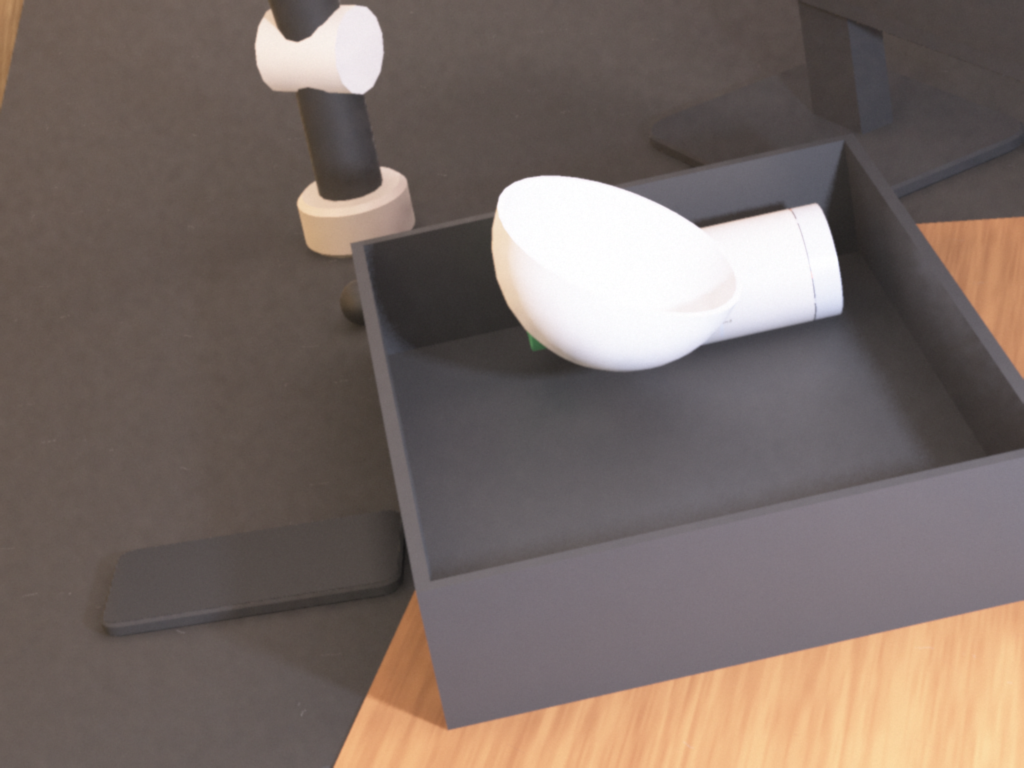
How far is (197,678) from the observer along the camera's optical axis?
1.28 meters

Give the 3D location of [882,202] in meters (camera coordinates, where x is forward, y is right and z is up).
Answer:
(1.455, 0.205, 0.100)

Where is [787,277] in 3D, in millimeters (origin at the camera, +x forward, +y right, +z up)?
(1454, 152, 59)

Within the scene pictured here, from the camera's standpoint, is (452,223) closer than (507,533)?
No

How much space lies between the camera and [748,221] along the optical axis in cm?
147.3

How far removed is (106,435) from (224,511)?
5.49 inches

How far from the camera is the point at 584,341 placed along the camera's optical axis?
134.9 cm

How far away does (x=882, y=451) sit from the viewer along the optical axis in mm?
1350

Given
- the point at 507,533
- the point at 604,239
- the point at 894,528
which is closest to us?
the point at 894,528

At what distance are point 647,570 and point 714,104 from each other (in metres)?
0.68

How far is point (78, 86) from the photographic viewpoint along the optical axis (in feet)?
6.86

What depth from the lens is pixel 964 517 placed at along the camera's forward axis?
1.19m

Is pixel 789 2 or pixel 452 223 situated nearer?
pixel 452 223

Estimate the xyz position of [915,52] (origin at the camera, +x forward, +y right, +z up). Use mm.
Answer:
(1837, 281, 231)

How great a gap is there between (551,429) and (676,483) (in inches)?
4.03

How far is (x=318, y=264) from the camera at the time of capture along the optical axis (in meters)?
1.70

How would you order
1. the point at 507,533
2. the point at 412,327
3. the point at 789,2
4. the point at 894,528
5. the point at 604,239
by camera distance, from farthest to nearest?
the point at 789,2
the point at 412,327
the point at 604,239
the point at 507,533
the point at 894,528

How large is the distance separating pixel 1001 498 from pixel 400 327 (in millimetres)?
466

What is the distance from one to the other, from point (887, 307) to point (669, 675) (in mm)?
364

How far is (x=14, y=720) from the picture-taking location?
1280 mm

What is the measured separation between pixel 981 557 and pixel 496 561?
253 millimetres

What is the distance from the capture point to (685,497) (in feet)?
4.41
